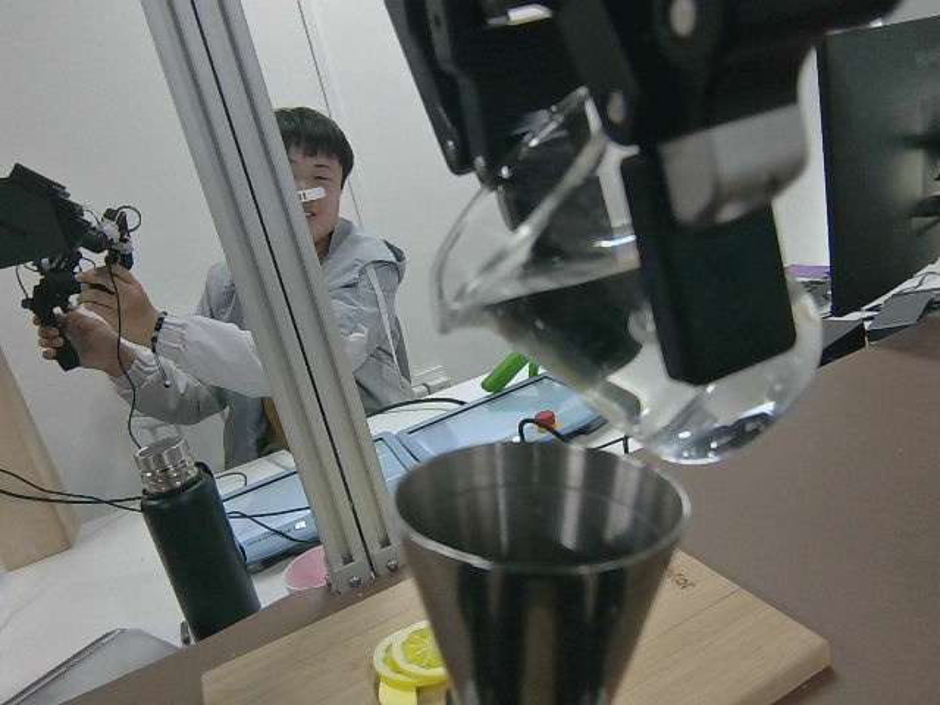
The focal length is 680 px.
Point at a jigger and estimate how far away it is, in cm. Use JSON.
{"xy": [539, 544], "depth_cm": 21.5}
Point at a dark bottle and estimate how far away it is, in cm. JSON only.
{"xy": [181, 505], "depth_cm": 64.6}
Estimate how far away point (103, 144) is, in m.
2.129
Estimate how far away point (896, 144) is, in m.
0.842
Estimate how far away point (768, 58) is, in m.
0.077
